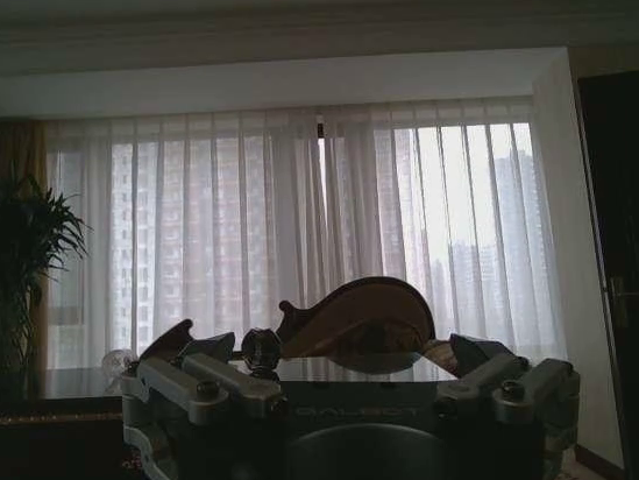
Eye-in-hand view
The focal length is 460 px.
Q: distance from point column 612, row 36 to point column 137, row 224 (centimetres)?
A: 311 cm.
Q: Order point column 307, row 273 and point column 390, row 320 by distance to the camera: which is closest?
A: Point column 390, row 320.
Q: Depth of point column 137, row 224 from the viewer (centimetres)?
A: 320 cm.
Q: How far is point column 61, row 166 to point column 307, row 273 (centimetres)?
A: 195 cm.
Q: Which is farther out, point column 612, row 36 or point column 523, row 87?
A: Point column 523, row 87.
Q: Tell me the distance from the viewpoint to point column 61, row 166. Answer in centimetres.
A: 327 cm.
